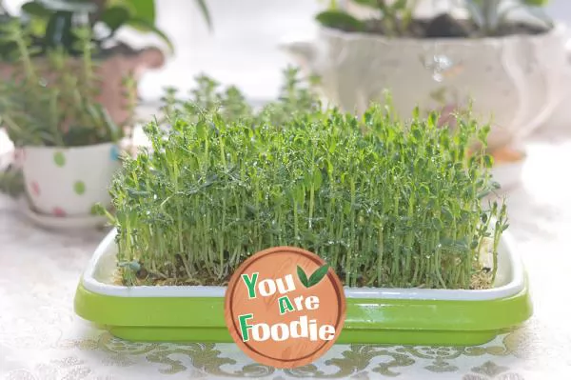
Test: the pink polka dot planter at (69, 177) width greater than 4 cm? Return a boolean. true
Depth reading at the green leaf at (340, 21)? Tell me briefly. Depth: 117.0 cm.
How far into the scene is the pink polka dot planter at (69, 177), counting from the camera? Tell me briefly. 99.9 cm or so.
